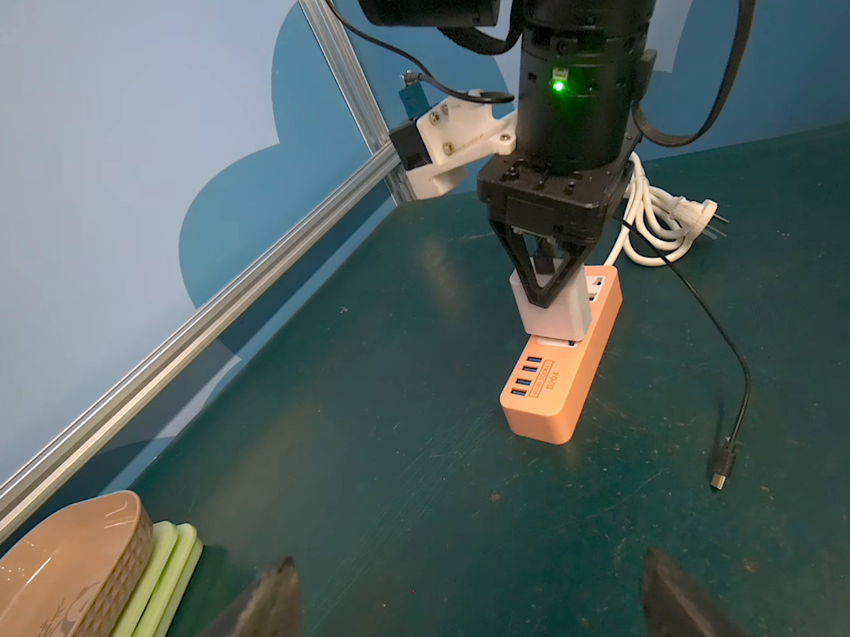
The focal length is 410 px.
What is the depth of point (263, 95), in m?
0.550
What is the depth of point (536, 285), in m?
0.283
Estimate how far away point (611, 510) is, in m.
0.243
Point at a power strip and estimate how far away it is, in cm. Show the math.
Location: (545, 390)
Opposite edges: (530, 337), (599, 362)
Apparent size = sqrt((599 - 530)^2 + (362 - 337)^2) = 73 px
Actual size ≈ 5.4 cm
Distance from the camera = focal length * actual size / apparent size = 410 * 5.4 / 73 = 30.3 cm
